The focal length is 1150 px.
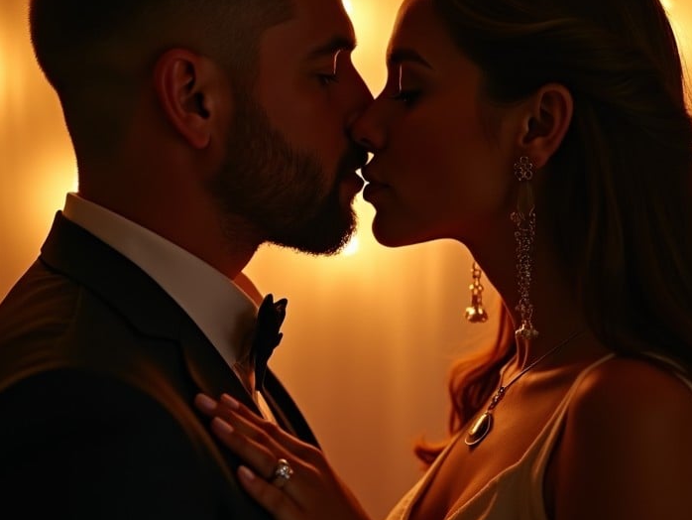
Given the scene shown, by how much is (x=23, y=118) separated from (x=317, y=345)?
2.30ft

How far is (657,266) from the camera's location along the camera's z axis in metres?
1.42

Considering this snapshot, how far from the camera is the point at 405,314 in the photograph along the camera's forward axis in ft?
7.28

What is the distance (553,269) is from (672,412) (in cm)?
30

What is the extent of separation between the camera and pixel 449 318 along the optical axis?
2.22 metres

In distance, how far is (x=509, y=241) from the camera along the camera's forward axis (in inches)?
61.0

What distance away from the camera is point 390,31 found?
2182 millimetres

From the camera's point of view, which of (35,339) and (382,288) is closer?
(35,339)

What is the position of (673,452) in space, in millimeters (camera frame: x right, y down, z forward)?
(366, 214, 1282)

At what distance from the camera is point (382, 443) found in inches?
87.0

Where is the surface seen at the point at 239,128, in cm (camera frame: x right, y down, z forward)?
(-13, -16, 138)

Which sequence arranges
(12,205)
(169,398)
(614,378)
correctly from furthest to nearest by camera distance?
(12,205) > (614,378) > (169,398)

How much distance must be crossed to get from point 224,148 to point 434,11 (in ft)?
1.23

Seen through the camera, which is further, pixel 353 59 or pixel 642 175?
pixel 353 59

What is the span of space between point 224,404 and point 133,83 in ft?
1.34

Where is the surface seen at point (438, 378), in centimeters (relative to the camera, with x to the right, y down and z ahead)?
(18, 23, 222)

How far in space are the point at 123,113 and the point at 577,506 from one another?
69 centimetres

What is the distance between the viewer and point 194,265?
1.32 meters

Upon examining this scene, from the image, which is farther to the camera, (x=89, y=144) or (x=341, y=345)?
(x=341, y=345)

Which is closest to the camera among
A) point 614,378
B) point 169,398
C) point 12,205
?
point 169,398

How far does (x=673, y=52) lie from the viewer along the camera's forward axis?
4.94 ft

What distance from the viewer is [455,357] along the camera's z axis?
2210mm

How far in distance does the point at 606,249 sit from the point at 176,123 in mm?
550
